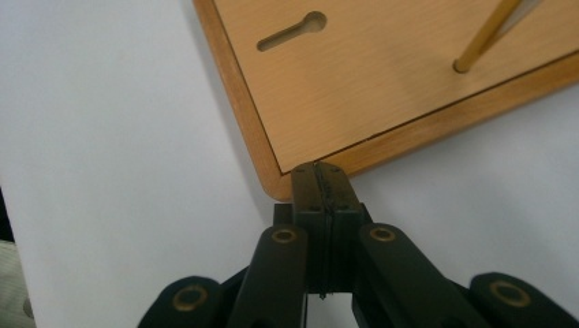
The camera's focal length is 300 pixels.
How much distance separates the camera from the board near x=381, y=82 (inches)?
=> Approximately 5.2 in.
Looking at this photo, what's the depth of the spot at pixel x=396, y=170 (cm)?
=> Approximately 12.6 cm.
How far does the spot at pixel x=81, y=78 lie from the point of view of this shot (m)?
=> I'd say 0.154 m.
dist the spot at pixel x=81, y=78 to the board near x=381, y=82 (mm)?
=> Roughly 152 mm in a straight line.
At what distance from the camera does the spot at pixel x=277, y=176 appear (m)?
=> Depth: 0.115 m.
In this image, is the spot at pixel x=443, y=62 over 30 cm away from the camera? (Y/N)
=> N
